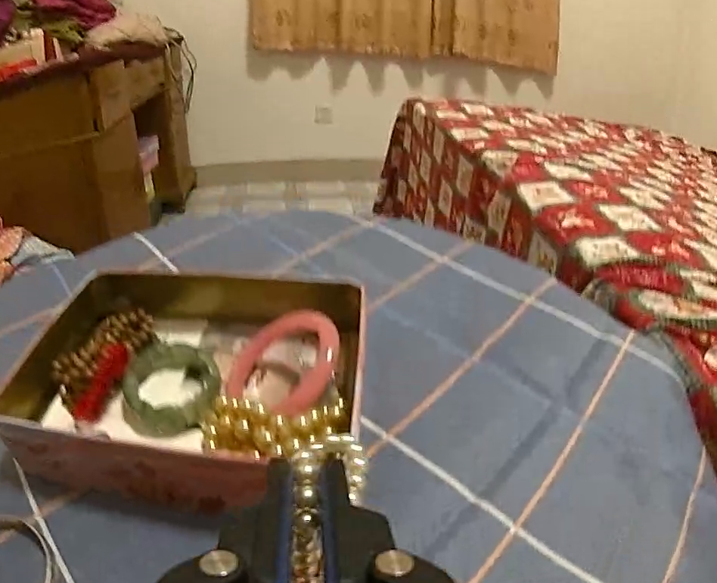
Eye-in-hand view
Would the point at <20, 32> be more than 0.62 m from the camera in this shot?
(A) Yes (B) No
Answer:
(A) Yes
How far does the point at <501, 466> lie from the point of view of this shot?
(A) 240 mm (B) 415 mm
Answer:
(A) 240 mm
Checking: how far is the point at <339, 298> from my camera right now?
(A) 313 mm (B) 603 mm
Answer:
(A) 313 mm
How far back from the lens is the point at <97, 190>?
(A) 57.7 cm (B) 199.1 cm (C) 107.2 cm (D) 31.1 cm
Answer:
(C) 107.2 cm
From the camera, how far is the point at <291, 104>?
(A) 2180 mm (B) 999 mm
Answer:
(A) 2180 mm
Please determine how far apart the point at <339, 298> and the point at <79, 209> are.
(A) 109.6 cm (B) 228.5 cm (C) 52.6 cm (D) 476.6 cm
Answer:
(A) 109.6 cm
